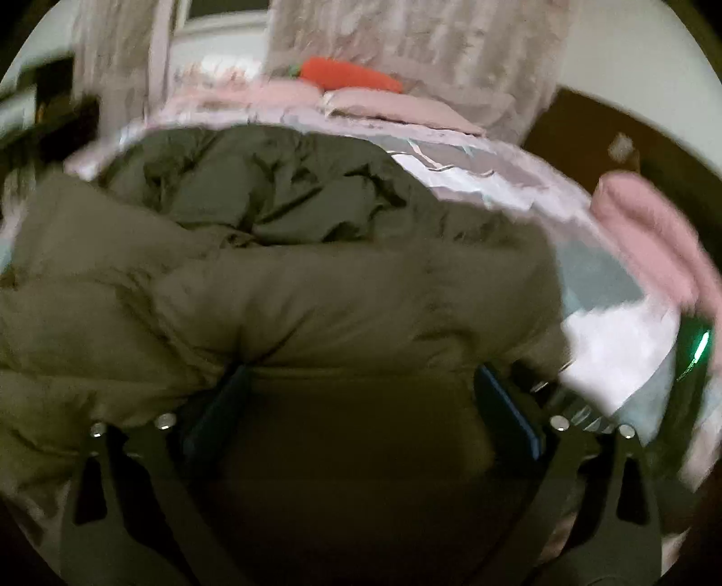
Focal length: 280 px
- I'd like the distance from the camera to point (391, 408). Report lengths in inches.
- 3.8 inches
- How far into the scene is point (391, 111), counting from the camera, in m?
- 0.915 metres
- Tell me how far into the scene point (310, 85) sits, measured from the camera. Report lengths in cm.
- 96.8 centimetres
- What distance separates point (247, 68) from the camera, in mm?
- 760 millimetres
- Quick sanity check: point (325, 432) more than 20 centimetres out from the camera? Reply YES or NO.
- NO
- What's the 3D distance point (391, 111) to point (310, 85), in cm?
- 39.9 centimetres
